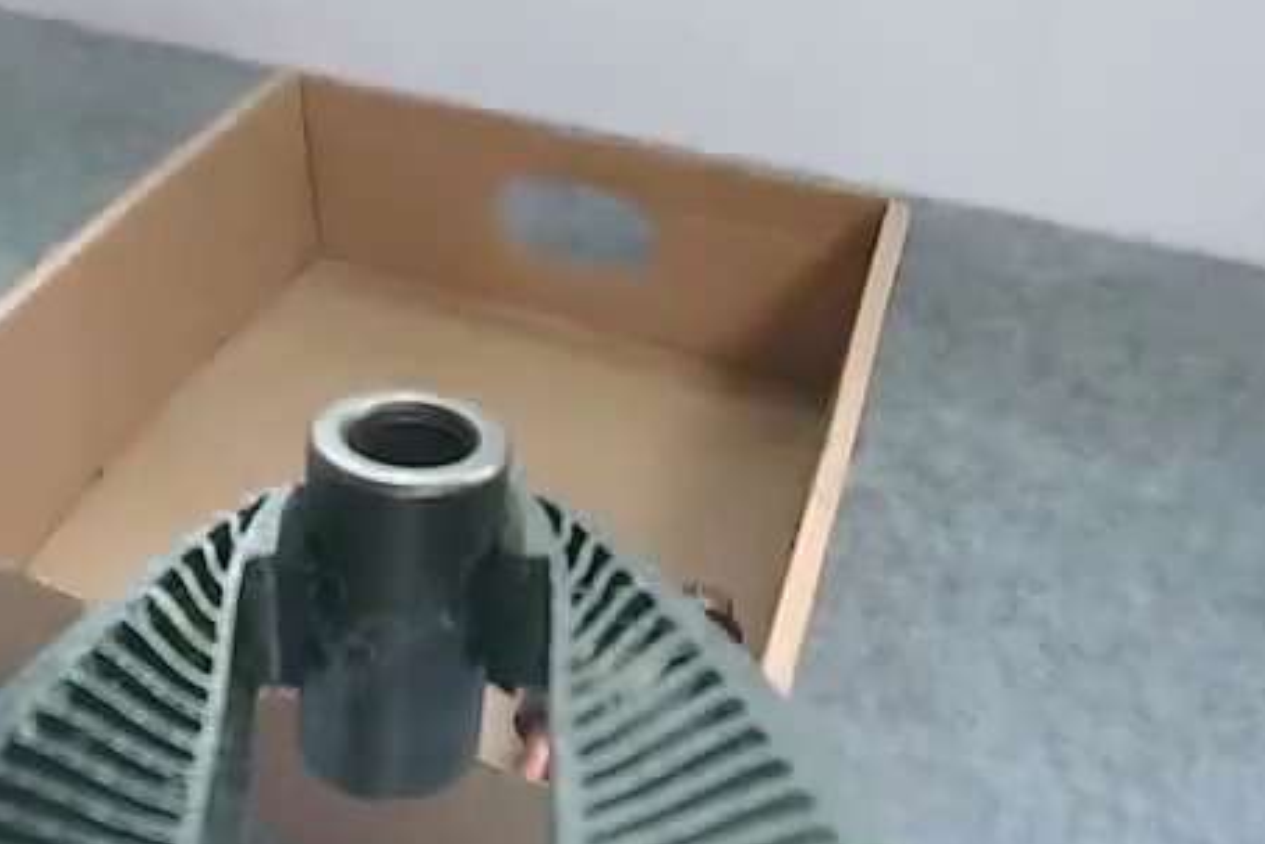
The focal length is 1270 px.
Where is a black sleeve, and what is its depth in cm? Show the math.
Location: (397, 580)
Opposite edges: (412, 394), (412, 798)
Apparent size = 798 - 394 = 404 px
True size ≈ 3.8 cm
Distance = focal length * true size / apparent size = 1270 * 3.8 / 404 = 11.9 cm
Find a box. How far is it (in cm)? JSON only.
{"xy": [137, 316], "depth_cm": 33.6}
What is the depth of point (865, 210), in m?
0.335
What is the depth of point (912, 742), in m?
0.280
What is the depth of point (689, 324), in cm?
38.0
